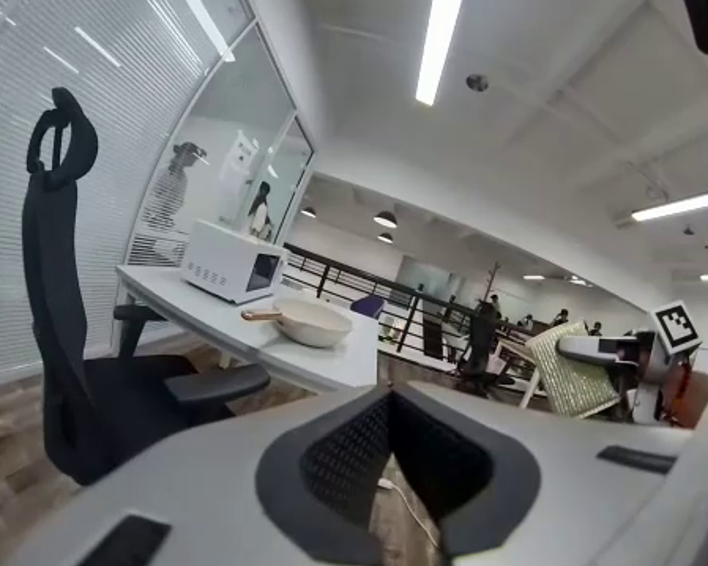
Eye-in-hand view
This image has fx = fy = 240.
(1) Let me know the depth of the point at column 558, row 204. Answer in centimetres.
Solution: Roughly 276.3 centimetres.
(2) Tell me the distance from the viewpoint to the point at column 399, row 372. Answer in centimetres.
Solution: The depth is 258.0 centimetres.
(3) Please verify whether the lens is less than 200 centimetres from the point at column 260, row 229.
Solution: Nope
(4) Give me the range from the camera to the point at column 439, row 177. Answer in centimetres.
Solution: It's about 301.3 centimetres away.
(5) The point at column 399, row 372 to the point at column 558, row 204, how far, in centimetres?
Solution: Around 345.1 centimetres.
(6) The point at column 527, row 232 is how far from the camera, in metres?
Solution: Close to 2.915 metres.
